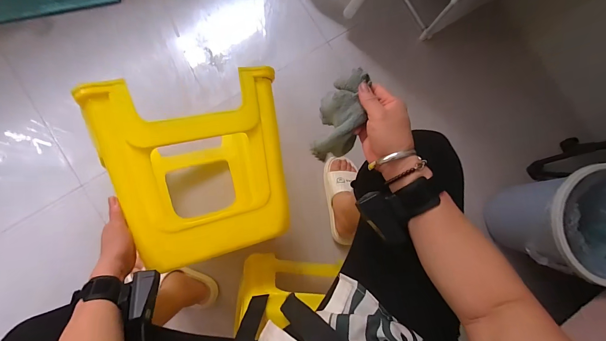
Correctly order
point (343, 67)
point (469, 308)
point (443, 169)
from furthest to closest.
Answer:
point (343, 67)
point (443, 169)
point (469, 308)

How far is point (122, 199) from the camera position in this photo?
46.0 cm

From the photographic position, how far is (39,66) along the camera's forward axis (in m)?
0.81

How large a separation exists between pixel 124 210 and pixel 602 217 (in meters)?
0.99

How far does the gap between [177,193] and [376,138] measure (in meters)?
0.56

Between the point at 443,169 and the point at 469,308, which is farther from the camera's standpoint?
the point at 443,169

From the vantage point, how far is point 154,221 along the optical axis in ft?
1.53

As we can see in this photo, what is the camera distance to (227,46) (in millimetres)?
846

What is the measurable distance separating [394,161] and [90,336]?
406 millimetres

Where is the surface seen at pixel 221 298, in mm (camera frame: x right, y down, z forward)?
(-216, 339, 780)

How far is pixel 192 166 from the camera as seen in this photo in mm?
763

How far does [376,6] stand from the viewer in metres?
0.89

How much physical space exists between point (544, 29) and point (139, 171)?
3.734 ft

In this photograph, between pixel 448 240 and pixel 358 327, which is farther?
pixel 358 327

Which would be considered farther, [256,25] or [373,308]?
[256,25]

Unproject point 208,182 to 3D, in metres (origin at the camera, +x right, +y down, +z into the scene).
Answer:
(-0.244, 0.030, 0.763)

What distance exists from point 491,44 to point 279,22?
747 mm

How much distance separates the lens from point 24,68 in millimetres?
818

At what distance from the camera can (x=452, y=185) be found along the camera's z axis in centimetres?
41.6

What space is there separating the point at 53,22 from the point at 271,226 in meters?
0.84

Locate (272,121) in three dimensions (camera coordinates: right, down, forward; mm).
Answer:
(-57, -91, 552)

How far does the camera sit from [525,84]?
3.210 feet

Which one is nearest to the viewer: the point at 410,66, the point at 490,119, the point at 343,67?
the point at 343,67
